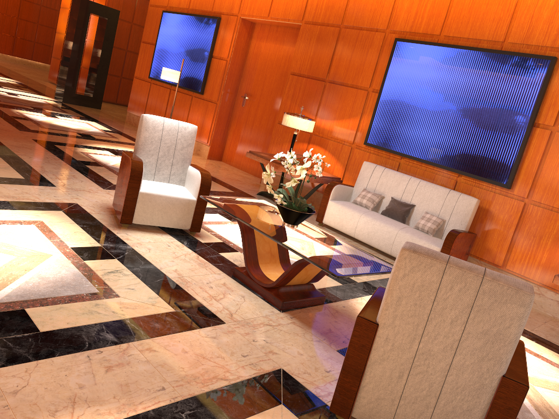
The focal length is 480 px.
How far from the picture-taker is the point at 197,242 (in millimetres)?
4351

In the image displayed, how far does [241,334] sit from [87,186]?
305 centimetres

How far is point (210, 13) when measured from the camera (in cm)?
920

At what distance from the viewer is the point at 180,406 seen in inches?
84.6

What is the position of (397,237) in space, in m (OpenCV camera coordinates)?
(1.32, 0.53, 5.43)

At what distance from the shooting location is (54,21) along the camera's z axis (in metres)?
21.7

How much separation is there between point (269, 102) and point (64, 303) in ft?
20.6

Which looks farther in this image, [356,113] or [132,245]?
[356,113]

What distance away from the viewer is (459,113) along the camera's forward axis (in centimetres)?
572

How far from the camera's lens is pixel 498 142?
17.7ft

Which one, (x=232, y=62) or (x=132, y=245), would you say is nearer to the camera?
(x=132, y=245)

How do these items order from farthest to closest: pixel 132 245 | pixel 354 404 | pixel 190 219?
pixel 190 219 → pixel 132 245 → pixel 354 404

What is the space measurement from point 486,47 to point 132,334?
500cm

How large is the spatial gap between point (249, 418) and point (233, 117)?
7417 millimetres

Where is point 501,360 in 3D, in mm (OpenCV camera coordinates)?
(900, 693, 1963)

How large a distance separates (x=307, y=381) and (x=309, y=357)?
262mm

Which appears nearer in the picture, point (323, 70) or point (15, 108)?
point (323, 70)

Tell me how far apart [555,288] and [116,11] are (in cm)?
1115

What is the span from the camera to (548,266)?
199 inches

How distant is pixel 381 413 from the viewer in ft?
7.35

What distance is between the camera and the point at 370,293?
13.9ft

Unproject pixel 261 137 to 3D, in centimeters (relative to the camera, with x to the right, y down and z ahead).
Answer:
(-33, -94, 861)

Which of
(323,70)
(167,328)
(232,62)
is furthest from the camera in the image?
(232,62)
